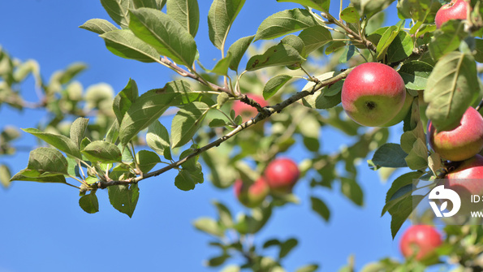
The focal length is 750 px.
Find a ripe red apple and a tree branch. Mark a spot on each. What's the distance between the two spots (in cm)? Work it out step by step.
Ripe red apple: pixel (373, 94), depth ≈ 72.1 cm
Tree branch: pixel (230, 135), depth ≈ 74.6 cm
Gap across the image ≈ 14.5 cm
Depth gap = 74.6 - 72.1 = 2.5 cm
Total distance = √(gap across the image² + depth gap²) = √(14.5² + 2.5²) = 14.7 cm
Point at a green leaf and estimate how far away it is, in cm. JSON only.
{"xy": [229, 3], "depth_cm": 74.3}
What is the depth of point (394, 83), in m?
0.73
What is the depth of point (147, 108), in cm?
72.4
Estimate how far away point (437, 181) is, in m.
0.78
